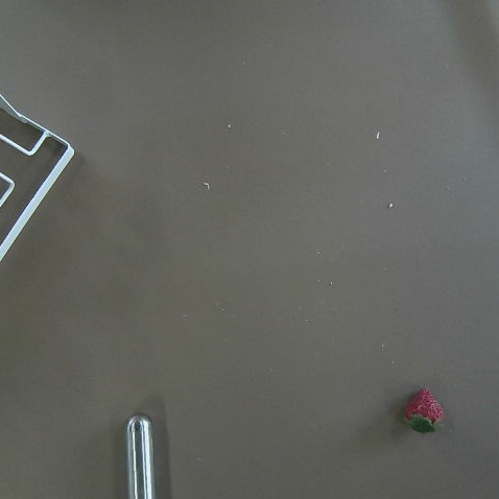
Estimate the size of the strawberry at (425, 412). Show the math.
Physical span ≈ 3.2 cm
Opposite edges: (411, 426), (437, 401)
Span in the image = √((437 - 411)² + (426 - 401)²) = 36 px
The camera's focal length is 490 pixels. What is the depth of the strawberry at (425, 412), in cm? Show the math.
Depth = focal length · physical span / span in the image = 490 · 3.2 / 36 = 43.6 cm
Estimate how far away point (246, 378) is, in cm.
43.4
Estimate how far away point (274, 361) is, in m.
0.438
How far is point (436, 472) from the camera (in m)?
0.433
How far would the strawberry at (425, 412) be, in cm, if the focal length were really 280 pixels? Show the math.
Depth = focal length · physical span / span in the image = 280 · 3.2 / 36 = 24.9 cm
